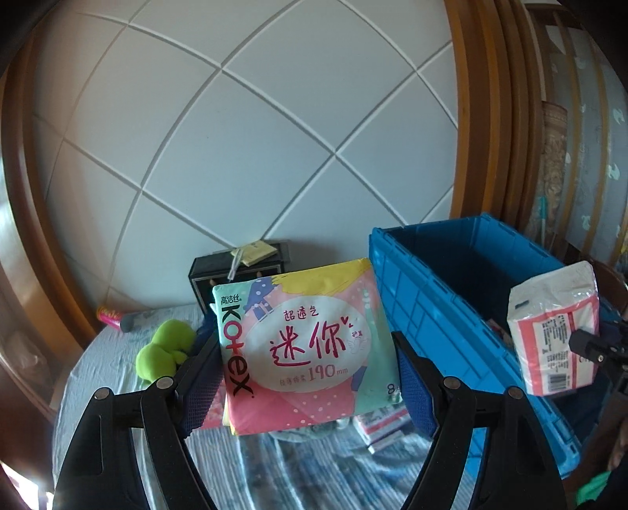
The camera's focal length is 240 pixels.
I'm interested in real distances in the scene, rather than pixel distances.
Report the point-to-point distance between the spot at [223, 135] and the spot at [327, 126]. 29.6 centimeters.
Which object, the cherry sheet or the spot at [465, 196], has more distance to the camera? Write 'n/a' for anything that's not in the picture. n/a
is the spot at [127, 216] further away than 40 centimeters from cam
Answer yes or no. Yes.
Is there a flat pastel Kotex pad packet in this image? Answer yes or no. Yes.
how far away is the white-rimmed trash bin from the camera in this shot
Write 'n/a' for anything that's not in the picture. n/a
Where in the image can you see the striped bedcover? Write 'n/a' for anything that's not in the picture. [251, 463]
